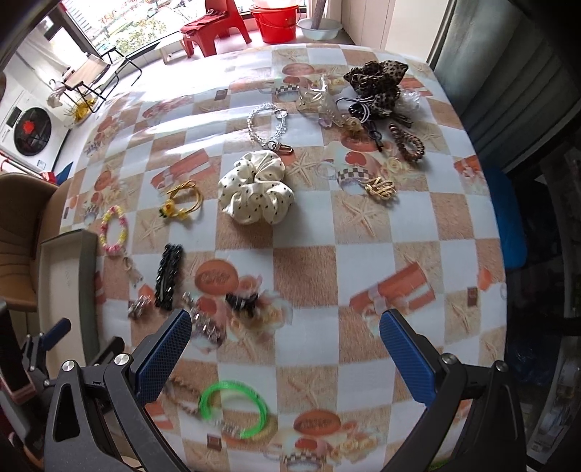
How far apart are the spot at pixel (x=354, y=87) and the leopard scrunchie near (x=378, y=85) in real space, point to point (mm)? 41
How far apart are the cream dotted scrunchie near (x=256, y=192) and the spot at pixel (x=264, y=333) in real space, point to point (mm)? 141
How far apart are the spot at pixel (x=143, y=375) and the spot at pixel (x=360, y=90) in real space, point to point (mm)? 379
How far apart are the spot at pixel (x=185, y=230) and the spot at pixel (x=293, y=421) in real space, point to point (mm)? 261
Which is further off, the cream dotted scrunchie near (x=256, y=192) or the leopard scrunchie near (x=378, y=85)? leopard scrunchie
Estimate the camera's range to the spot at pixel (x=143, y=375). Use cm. 6.3
